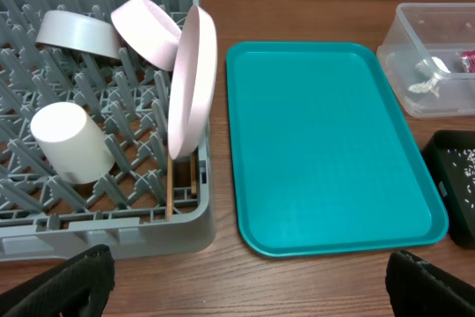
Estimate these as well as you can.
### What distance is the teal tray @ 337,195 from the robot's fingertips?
35.4 cm

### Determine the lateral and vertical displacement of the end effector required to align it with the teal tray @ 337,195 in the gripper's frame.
right by 12.7 cm and down by 16.2 cm

